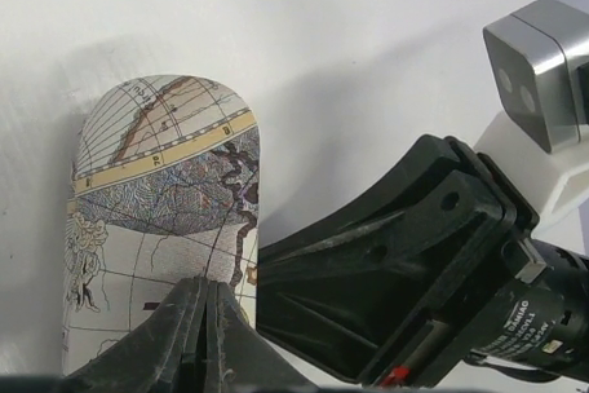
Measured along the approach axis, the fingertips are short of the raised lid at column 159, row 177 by 3.0 centimeters.
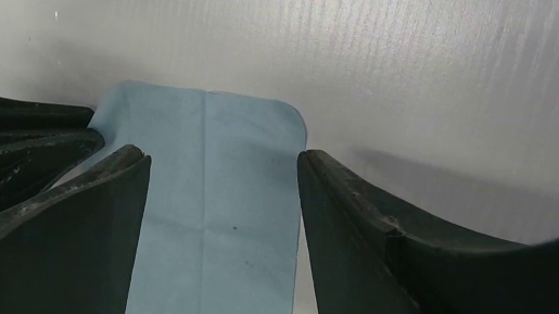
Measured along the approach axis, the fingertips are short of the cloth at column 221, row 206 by 1.3 centimeters.
